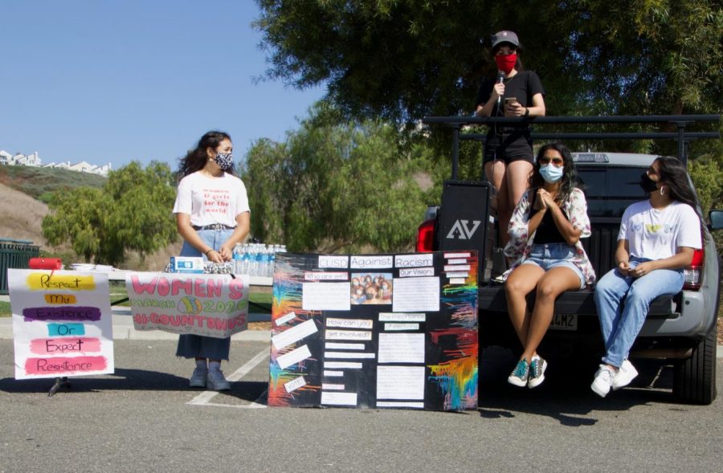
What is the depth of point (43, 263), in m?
6.375
